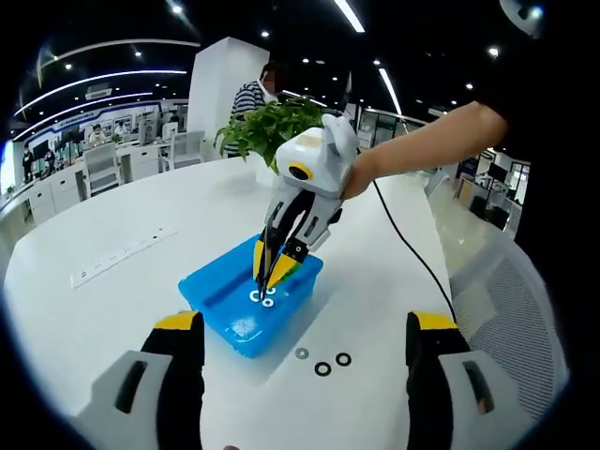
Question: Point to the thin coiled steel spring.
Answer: I can't spot any thin coiled steel spring.

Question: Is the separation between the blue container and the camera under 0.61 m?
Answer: yep

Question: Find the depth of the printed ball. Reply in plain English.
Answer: This photo doesn't show any printed ball.

